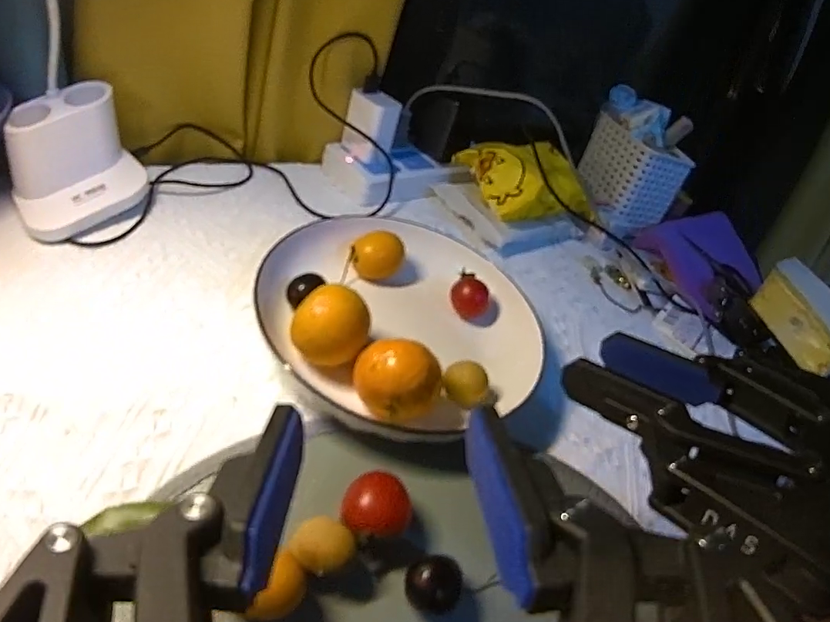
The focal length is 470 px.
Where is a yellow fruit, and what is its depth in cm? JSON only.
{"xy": [330, 324], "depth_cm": 22.9}
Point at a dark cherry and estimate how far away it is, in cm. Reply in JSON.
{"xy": [433, 581], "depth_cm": 16.2}
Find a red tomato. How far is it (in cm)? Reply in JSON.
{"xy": [374, 505], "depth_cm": 17.9}
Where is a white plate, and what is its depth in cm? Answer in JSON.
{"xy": [408, 307], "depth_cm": 30.9}
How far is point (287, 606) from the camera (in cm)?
14.2
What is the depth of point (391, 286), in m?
0.319
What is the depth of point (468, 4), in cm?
43.7
